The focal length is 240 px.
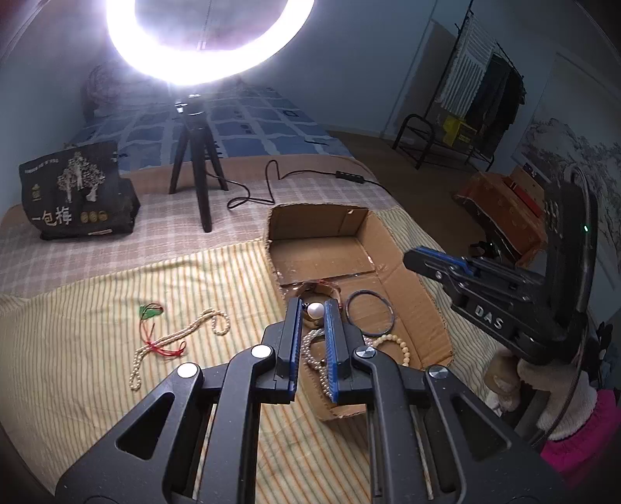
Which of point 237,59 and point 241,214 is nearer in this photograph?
point 237,59

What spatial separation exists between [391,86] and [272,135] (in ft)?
5.25

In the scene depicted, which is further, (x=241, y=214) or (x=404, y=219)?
(x=404, y=219)

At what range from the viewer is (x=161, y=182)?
0.39 m

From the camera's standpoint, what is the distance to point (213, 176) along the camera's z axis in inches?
16.17

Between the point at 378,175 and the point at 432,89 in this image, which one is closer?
the point at 378,175

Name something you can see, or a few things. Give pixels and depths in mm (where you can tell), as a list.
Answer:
- black tripod (197,169): 301 mm
- cardboard box (310,223): 347 mm
- black bag (73,193)
- dark ring bangle (369,314)
- pearl necklace (190,327)
- green pendant (149,314): 225 mm

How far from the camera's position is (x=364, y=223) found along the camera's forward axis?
14.71 inches

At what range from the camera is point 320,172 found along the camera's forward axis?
0.54 m

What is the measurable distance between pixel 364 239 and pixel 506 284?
24.7cm

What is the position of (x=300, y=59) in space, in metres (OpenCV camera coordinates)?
(-0.067, -1.228, 1.244)

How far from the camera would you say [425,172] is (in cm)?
169.7

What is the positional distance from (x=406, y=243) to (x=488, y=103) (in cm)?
209.6

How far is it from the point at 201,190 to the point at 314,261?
19.5cm

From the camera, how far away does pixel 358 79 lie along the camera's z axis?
1.50 metres

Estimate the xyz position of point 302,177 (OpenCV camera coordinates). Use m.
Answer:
(-0.017, -0.144, 0.500)

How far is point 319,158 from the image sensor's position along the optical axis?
0.58m

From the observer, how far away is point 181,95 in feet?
0.77
